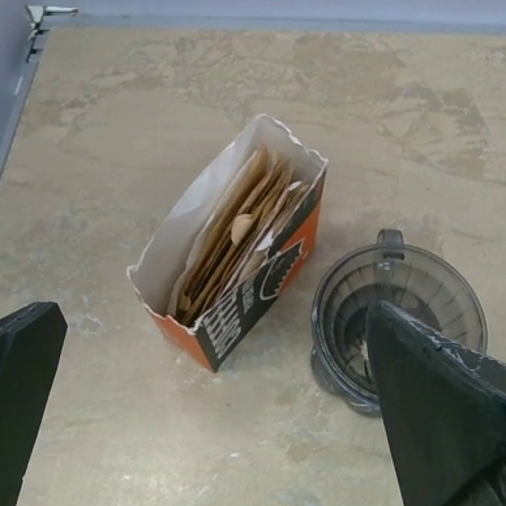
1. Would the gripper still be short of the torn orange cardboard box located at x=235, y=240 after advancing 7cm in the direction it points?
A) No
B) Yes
B
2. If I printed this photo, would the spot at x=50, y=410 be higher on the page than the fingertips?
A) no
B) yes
A
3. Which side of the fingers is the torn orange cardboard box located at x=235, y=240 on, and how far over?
Right 0.8cm.
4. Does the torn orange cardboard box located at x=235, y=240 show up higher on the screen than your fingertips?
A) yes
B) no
A
